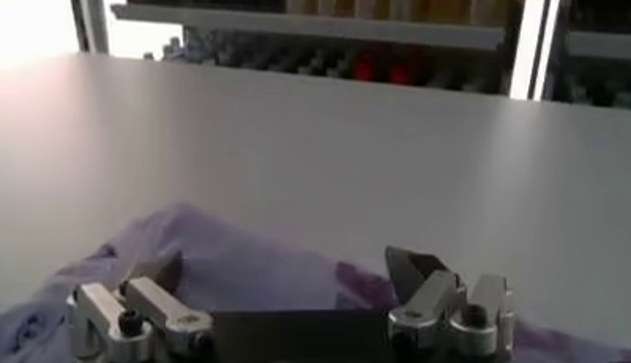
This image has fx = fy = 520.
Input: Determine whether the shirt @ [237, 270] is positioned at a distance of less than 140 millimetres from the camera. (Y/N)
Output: N
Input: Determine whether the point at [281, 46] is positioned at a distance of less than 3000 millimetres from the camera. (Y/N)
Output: Y
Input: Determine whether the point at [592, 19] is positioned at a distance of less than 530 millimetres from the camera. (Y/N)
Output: N
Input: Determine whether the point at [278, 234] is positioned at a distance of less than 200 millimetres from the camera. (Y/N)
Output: N
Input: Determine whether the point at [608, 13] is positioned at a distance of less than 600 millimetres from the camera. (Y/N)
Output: N
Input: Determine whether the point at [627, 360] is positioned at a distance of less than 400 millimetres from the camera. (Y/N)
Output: Y
